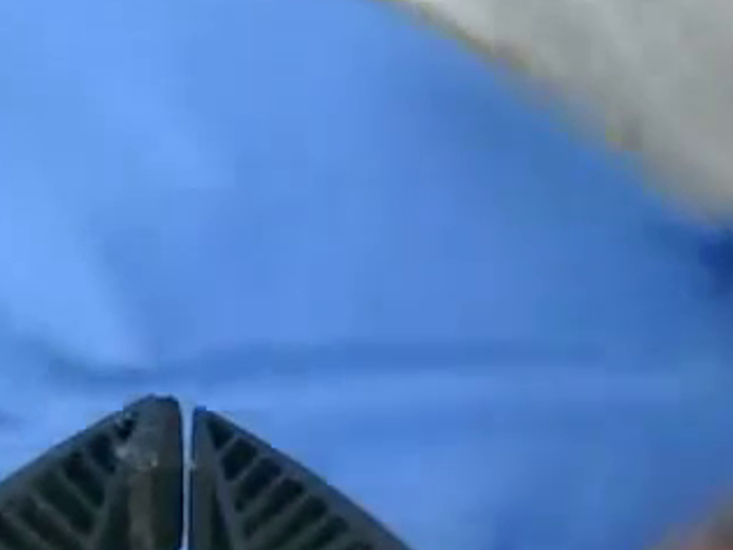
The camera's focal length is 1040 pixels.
Input: What depth does the camera see the point at (430, 110) at?
A) 47.0 cm
B) 13.7 cm
C) 20.6 cm
D) 31.1 cm
Output: C)
Input: What distance is the point at (476, 49) from the camera at?
A) 20.5 cm
B) 42.8 cm
Output: A)
Input: How far off is the point at (191, 275) from whoever took this picture?
A) 62.7 cm
B) 36.2 cm
C) 108.8 cm
D) 20.9 cm
Output: D)
Input: Could you estimate how far the point at (574, 530) is from the camera?
A) 23.5 cm
B) 47.0 cm
Output: A)
Input: Depth to the point at (281, 1), please.
A) 19.7 cm
B) 9.0 cm
C) 13.3 cm
Output: A)
Input: What's the depth of the point at (425, 439) in this frame?
A) 10.2 cm
B) 15.1 cm
C) 6.9 cm
D) 22.4 cm
Output: D)
